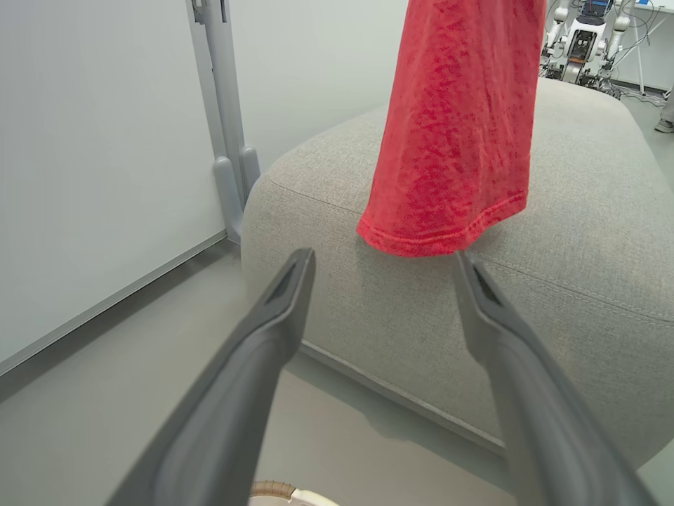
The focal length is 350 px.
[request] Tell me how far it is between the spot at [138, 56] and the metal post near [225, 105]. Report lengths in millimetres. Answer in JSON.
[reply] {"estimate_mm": 173}
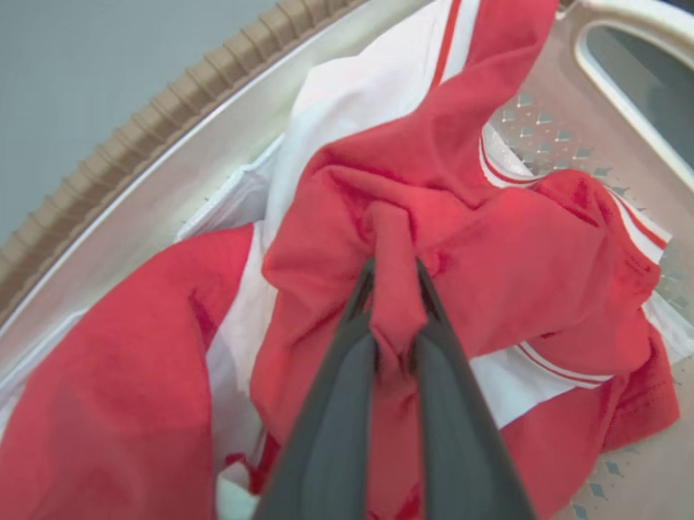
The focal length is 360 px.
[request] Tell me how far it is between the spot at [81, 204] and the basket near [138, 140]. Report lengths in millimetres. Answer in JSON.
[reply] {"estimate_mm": 26}
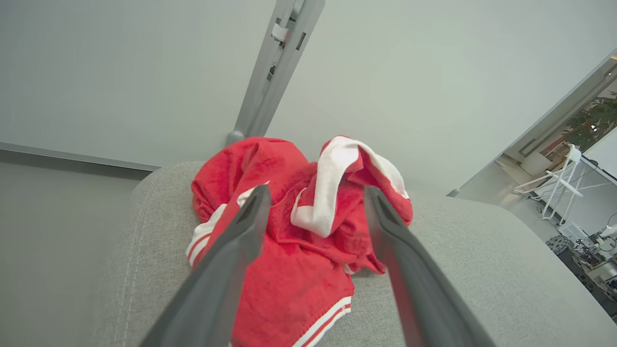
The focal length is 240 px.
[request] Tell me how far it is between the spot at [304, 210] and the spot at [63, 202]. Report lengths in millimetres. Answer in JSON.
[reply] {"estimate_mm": 636}
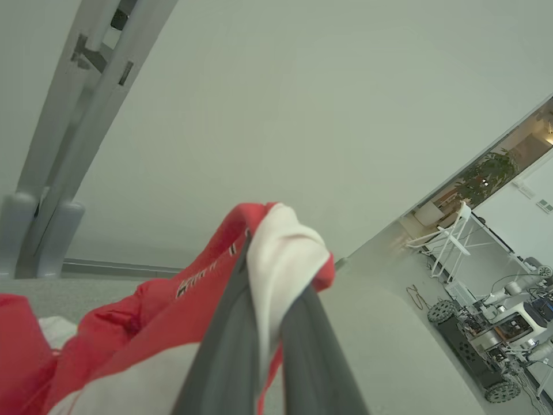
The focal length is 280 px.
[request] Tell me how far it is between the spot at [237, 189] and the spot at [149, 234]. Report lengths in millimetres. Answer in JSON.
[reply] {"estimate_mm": 226}
